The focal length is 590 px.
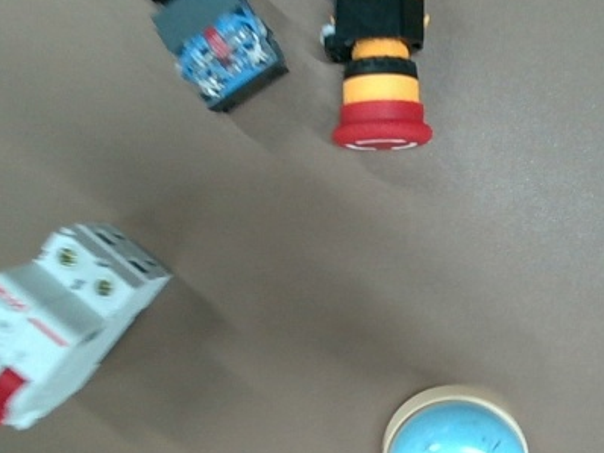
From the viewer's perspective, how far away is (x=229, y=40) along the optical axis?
8.78 inches

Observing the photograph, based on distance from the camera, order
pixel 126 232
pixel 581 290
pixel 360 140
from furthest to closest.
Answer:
pixel 126 232
pixel 581 290
pixel 360 140

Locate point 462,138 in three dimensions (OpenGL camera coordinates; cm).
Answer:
(6.6, 3.6, -24.2)

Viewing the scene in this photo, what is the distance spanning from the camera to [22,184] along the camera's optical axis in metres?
0.271

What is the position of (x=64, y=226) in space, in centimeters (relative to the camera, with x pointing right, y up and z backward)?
(-10.3, -0.1, -27.0)

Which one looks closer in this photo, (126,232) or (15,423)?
(15,423)

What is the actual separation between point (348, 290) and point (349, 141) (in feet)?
0.225

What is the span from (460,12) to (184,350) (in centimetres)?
18.6

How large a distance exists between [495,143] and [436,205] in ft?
0.115

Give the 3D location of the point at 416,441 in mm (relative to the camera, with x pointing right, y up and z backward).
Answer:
(46, -87, -227)

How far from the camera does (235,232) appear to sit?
0.260 metres

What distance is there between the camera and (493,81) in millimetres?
238

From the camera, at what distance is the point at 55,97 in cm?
26.5

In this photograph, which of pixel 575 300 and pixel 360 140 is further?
pixel 575 300

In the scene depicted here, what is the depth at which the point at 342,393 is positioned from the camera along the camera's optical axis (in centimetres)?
26.0

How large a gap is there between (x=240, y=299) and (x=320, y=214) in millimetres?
52

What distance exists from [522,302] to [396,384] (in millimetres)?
67

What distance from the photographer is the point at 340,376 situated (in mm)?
260

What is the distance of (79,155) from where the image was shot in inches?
10.48

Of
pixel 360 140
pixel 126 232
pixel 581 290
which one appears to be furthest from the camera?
pixel 126 232

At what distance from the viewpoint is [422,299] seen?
251mm

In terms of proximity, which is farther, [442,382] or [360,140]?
[442,382]

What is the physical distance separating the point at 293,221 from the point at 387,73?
7.5 cm
